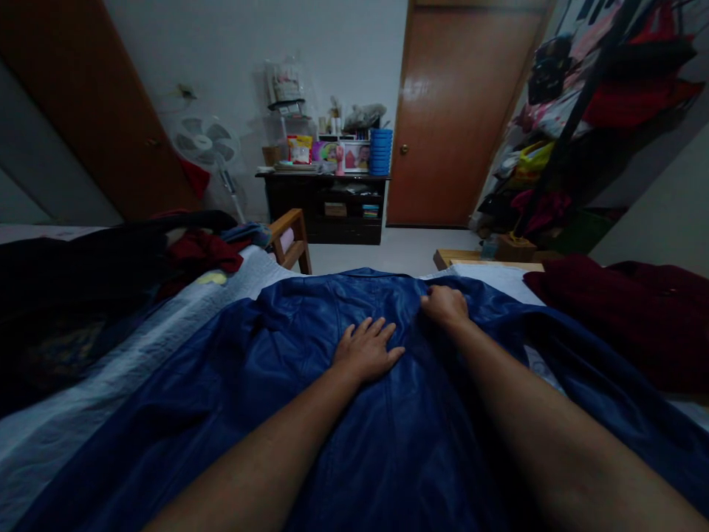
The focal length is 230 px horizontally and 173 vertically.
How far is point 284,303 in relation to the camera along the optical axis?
52.6cm

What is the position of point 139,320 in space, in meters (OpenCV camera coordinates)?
(-0.312, 0.105, 0.350)

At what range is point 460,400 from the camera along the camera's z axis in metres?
0.33

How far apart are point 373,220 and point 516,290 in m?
1.38

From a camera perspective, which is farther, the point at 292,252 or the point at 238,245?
the point at 292,252

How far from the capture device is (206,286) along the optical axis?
439 mm

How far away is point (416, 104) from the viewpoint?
5.544 feet

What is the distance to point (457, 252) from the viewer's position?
1.15 meters

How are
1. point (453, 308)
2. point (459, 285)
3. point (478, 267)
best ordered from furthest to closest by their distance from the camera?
1. point (478, 267)
2. point (459, 285)
3. point (453, 308)

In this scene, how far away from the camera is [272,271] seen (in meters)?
0.64

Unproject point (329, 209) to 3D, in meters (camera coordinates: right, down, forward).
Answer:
(-0.189, -0.569, 1.740)

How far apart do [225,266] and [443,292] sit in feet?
1.46

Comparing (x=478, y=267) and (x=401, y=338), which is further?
(x=478, y=267)

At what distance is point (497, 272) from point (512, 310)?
0.21m

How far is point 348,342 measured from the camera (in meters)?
0.41

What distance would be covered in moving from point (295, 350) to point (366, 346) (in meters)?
0.12

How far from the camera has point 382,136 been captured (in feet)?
4.57

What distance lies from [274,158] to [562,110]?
1703mm

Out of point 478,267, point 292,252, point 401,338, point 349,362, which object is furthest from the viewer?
point 292,252

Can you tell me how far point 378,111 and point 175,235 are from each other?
68.99 inches

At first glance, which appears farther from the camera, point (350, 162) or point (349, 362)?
point (350, 162)

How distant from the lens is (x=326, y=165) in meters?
1.51

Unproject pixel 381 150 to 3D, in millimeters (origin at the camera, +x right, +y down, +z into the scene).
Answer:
(170, -979, 1429)
